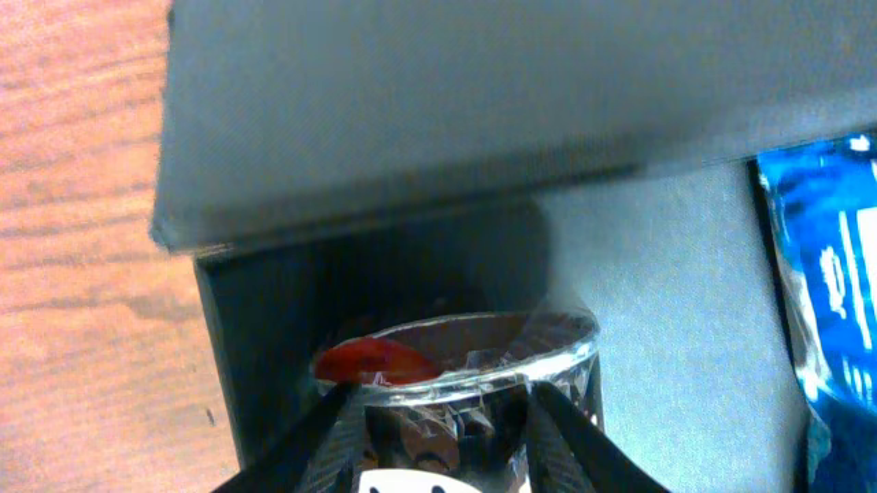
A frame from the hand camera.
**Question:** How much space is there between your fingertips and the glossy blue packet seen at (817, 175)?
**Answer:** 4.8 in

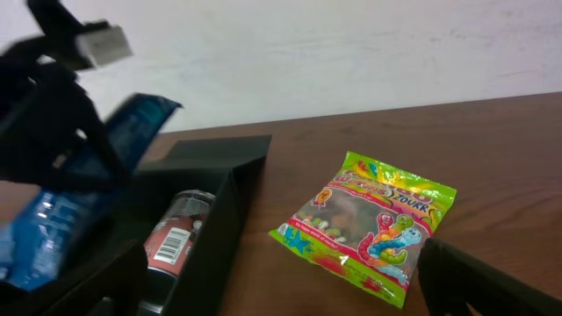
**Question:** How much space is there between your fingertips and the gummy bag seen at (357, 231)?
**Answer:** 8.4 in

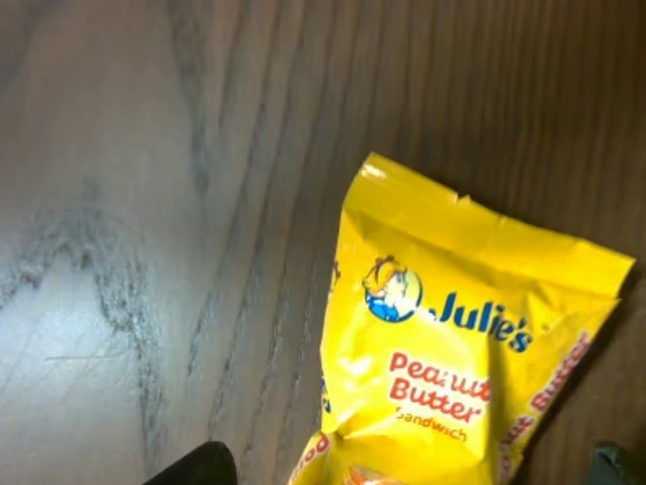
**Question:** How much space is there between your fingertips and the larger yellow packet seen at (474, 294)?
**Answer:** 1.6 in

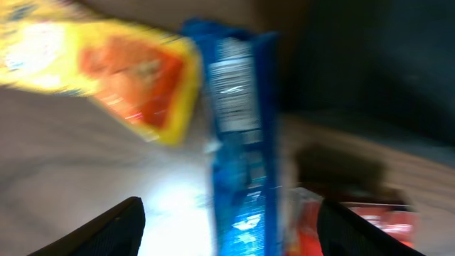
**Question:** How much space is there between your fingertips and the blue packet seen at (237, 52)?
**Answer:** 3.0 in

